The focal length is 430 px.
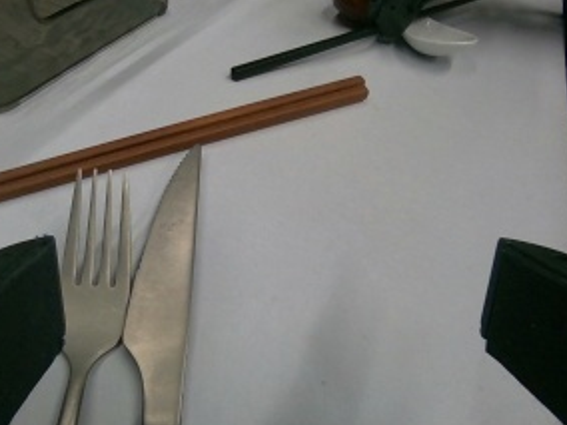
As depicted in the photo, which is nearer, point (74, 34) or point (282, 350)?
point (282, 350)

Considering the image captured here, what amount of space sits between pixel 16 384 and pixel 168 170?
0.133m

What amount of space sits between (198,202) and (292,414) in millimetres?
88

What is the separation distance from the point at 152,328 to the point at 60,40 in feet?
0.518

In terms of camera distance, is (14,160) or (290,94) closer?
(14,160)

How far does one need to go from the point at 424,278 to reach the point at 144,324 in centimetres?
11.1

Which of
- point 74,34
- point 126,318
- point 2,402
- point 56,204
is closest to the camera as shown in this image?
point 2,402

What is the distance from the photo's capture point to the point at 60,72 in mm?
218

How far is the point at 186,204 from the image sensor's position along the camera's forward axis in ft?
0.568

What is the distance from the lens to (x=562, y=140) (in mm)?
270

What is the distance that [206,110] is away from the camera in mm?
224

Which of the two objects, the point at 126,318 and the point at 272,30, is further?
the point at 272,30

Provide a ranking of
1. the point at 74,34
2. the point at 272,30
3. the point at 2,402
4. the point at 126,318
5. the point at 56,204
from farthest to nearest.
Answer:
the point at 272,30 > the point at 74,34 > the point at 56,204 > the point at 126,318 > the point at 2,402

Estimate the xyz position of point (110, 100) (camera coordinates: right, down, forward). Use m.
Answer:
(-0.088, -0.057, 0.214)

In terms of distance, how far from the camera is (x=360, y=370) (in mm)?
148

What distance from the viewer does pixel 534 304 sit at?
7.4cm

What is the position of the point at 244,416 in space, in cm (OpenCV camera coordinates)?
(-1.2, 6.2, 12.9)

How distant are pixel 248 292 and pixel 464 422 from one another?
8.1cm

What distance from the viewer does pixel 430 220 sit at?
0.203 meters

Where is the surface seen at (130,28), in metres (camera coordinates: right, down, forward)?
(-0.093, -0.112, 0.257)

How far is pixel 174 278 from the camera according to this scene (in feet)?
0.496

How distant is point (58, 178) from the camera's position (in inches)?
6.69

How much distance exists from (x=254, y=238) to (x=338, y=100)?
10.7cm
